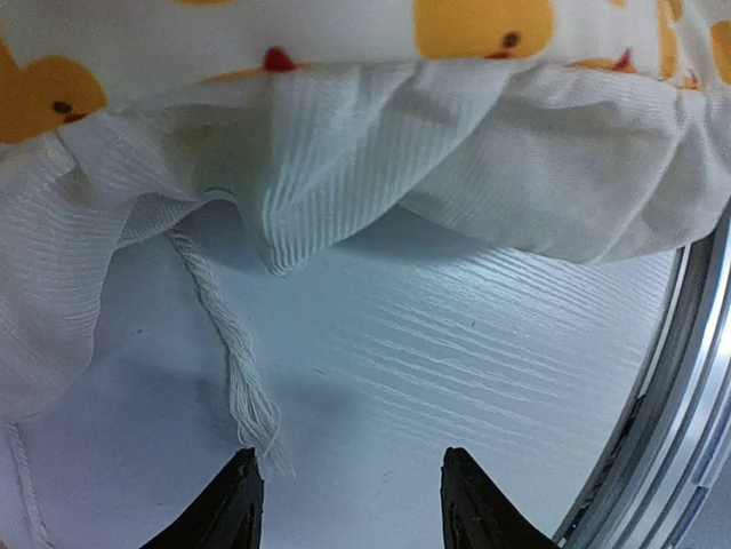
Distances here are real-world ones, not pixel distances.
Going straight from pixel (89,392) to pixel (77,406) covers 0.5 inches.
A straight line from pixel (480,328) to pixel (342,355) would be 2.3 inches long.
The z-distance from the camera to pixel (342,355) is 6.0 inches.
